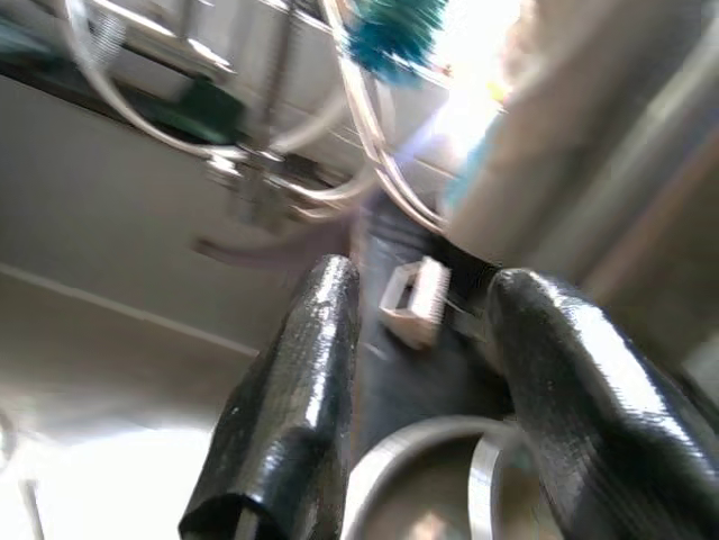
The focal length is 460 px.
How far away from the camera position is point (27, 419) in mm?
392

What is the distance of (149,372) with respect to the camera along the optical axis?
47.0 centimetres

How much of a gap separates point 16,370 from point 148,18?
0.344 metres

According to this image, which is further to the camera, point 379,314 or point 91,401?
point 91,401

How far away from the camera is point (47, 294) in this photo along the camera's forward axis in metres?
0.497

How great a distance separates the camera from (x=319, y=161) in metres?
0.451

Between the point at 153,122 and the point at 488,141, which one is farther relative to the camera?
the point at 153,122

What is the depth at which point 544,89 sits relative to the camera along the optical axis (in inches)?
11.64

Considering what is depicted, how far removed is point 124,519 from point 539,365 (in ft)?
1.341

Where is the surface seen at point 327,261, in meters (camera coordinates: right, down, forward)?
(-0.006, 0.000, 0.093)

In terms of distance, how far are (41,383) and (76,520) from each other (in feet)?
0.453

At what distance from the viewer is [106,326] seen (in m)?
0.494

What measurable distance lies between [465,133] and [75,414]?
0.450 m

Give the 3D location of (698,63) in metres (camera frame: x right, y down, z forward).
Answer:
(0.162, -0.094, 0.214)

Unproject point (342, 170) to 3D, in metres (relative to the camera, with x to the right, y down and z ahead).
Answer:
(-0.017, -0.092, 0.456)

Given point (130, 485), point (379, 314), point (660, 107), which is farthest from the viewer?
point (130, 485)

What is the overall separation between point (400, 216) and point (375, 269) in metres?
0.106

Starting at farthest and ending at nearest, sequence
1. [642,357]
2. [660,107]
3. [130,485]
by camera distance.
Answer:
[130,485] > [660,107] > [642,357]

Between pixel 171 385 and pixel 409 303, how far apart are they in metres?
0.304

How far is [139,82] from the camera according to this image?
41.3 centimetres

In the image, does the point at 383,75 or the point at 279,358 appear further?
the point at 383,75

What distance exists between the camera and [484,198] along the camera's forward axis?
0.348m

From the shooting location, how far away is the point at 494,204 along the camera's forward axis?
1.138 feet
